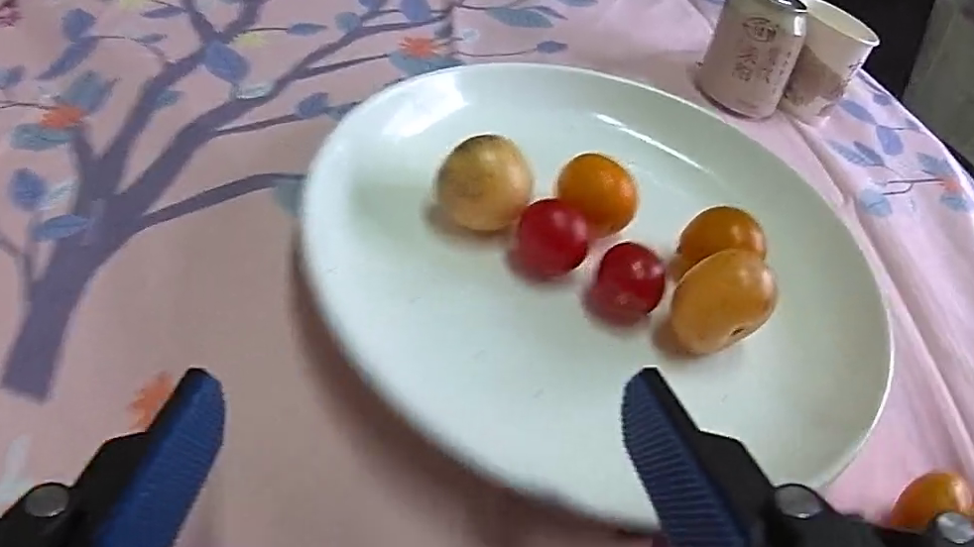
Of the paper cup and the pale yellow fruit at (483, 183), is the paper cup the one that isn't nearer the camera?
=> Yes.
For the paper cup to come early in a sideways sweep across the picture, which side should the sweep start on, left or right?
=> Right.
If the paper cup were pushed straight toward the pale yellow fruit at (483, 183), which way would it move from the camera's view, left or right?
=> Left.
